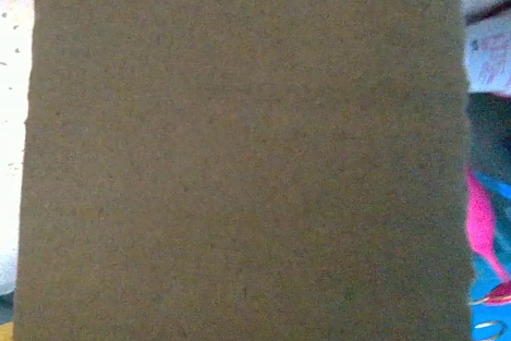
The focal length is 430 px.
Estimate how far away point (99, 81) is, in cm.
5.7
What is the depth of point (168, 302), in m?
0.06
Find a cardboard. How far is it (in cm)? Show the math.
Location: (243, 170)
Edges: (24, 169), (462, 169)
Size in the image = 462 - 24 = 438 px
Physical size: about 5.7 cm
Distance from the camera = focal length * physical size / size in the image = 430 * 5.7 / 438 = 5.6 cm
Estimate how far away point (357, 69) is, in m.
0.06
